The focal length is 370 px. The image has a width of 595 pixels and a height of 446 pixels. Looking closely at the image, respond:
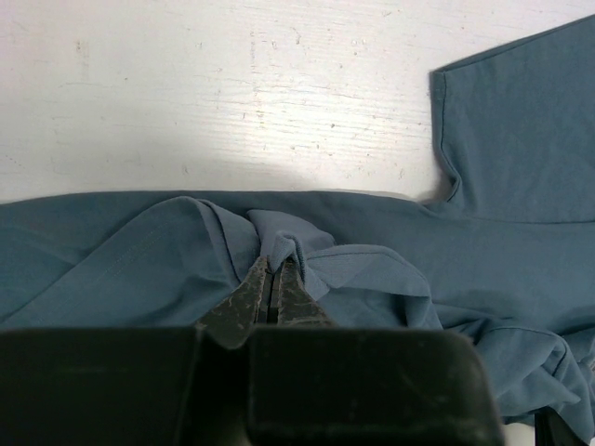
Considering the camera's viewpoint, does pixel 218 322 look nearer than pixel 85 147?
Yes

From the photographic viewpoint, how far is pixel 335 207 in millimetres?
285

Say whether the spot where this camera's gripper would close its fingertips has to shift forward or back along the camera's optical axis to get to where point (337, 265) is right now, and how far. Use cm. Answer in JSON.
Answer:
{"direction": "forward", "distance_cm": 7.7}

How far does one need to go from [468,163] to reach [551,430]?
25.1 centimetres

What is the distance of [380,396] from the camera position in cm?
3.1

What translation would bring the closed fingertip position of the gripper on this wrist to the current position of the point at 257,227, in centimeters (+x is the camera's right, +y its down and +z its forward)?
(-1.8, -1.6, 10.5)

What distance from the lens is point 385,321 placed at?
31.2 cm

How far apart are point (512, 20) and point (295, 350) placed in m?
0.352

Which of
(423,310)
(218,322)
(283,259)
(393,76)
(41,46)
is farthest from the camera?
(423,310)

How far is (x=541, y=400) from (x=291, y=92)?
1.154 ft

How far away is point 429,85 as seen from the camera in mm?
282

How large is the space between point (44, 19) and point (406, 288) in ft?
1.008

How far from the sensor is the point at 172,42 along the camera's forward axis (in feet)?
0.781

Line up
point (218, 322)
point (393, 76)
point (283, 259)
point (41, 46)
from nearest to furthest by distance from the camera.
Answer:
point (218, 322)
point (283, 259)
point (41, 46)
point (393, 76)

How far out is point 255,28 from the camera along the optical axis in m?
0.247

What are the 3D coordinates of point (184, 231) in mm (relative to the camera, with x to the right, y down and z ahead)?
(-76, 4, 263)

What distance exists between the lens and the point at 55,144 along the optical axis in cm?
23.7

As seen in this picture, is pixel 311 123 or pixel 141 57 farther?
pixel 311 123

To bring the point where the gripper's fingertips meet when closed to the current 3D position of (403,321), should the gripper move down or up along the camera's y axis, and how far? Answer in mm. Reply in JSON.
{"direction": "down", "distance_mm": 65}

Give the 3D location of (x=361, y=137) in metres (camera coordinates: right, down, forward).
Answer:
(0.054, -0.068, 0.279)

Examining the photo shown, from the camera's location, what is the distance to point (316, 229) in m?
0.286

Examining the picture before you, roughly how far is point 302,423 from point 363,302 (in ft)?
0.944

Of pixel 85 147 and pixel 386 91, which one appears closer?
pixel 85 147

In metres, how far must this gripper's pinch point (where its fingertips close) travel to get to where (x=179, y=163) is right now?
0.142

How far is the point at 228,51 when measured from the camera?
246 mm

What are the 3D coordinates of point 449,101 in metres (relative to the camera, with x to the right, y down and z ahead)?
(0.125, -0.098, 0.284)
